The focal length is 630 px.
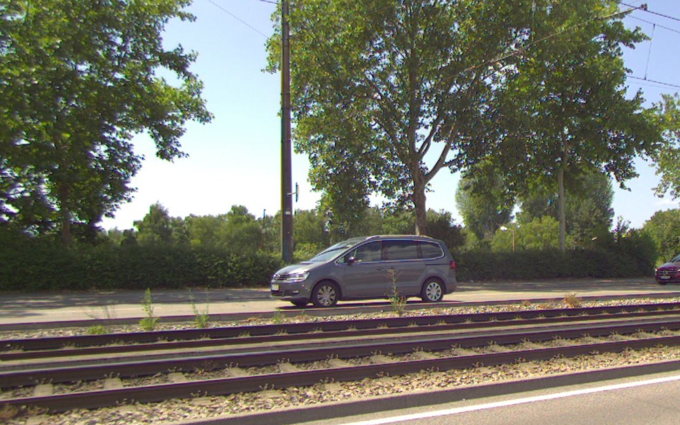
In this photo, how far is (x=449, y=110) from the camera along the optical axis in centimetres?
2688

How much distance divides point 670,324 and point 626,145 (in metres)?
21.3

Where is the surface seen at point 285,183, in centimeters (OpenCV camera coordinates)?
(-215, -113, 2620)

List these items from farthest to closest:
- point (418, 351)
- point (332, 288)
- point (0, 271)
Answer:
point (0, 271) > point (332, 288) > point (418, 351)

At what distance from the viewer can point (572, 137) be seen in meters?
34.1

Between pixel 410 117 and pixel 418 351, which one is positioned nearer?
pixel 418 351

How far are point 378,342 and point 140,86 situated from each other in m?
18.2

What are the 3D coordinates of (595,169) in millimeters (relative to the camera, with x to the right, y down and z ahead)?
(15492, -2548, 36369)

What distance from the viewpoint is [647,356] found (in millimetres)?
6980

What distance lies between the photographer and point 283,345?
8.25 m

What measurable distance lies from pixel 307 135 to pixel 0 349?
26422 millimetres

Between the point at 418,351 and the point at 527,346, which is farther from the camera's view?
the point at 418,351

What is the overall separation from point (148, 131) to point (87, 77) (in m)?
4.07

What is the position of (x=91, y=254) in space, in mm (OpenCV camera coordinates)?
(-8468, 1423, 22910)

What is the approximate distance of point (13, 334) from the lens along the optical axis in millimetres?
9870

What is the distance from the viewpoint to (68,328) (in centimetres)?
1090

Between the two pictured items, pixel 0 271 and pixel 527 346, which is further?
pixel 0 271

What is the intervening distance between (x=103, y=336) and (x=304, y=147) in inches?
957

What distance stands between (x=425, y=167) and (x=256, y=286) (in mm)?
14397

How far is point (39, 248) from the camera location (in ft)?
74.4

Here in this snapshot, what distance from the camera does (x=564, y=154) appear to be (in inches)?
1452

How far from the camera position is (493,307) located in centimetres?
1327

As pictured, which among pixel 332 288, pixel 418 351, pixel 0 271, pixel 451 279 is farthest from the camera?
pixel 0 271
